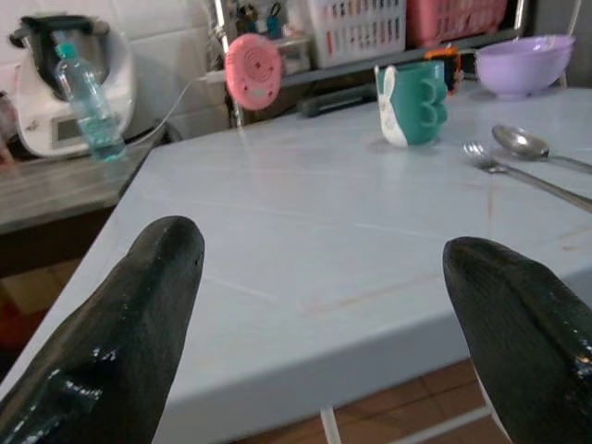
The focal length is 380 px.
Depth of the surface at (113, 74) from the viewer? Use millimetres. 908 millimetres.
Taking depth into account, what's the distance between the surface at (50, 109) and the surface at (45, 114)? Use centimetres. Just about 1.5 centimetres.
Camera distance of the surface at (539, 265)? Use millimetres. 76 millimetres or so.
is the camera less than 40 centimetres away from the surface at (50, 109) no
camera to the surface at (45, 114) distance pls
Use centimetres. 88.3 centimetres or so.
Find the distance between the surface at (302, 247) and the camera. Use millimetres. I'd estimate 284 millimetres.
